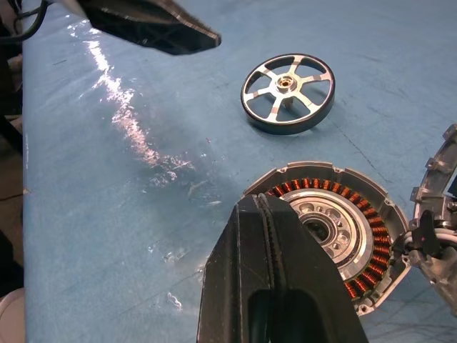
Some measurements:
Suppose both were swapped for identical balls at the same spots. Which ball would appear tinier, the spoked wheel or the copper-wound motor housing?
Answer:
the spoked wheel
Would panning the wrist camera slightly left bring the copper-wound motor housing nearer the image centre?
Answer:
no
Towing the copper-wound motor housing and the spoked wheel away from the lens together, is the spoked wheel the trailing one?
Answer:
no
